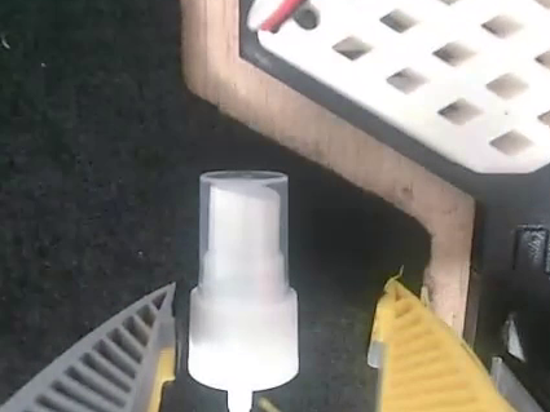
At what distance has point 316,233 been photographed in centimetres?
13.5

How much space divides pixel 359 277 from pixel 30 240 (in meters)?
0.078

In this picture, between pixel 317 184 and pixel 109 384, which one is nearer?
pixel 109 384

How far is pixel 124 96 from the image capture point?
0.131 metres

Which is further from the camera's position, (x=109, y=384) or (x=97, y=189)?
(x=97, y=189)

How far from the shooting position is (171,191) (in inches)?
5.31

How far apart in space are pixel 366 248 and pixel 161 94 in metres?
0.058

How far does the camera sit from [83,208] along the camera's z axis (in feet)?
0.447

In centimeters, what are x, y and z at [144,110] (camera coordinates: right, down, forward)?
(-3.0, -2.2, 13.2)

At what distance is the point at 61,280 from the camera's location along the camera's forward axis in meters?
0.140

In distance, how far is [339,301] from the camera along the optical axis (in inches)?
5.41

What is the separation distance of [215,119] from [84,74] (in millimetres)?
31

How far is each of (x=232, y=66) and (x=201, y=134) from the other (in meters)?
0.017

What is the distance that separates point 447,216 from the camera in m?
0.133

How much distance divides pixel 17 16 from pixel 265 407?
0.108 m

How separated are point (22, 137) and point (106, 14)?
0.034 meters

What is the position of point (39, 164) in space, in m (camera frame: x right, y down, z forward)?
(-0.055, -0.010, 0.134)

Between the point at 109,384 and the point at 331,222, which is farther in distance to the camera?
the point at 331,222

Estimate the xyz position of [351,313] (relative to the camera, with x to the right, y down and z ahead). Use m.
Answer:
(0.018, 0.025, 0.138)

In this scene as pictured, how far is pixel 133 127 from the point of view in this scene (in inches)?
5.21

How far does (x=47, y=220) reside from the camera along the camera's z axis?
0.449 feet
